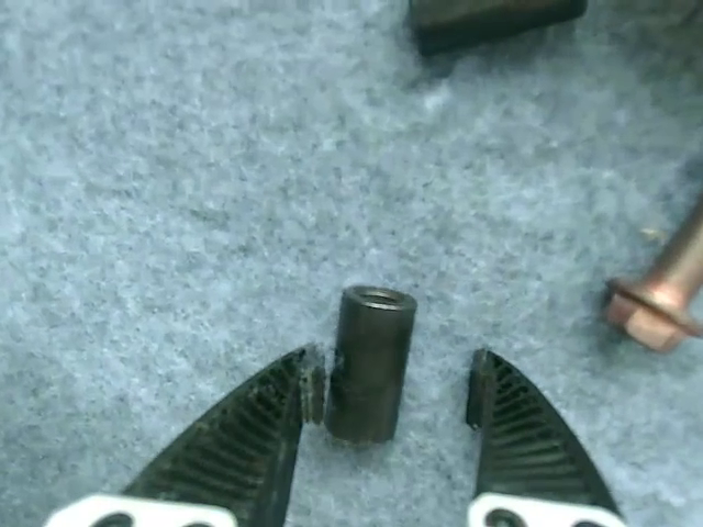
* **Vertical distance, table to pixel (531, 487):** 41 mm
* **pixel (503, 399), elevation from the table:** 19 mm
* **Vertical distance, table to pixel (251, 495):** 52 mm
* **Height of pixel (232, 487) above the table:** 52 mm
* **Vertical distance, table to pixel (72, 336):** 0 mm
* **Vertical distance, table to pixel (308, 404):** 18 mm
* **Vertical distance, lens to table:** 120 mm
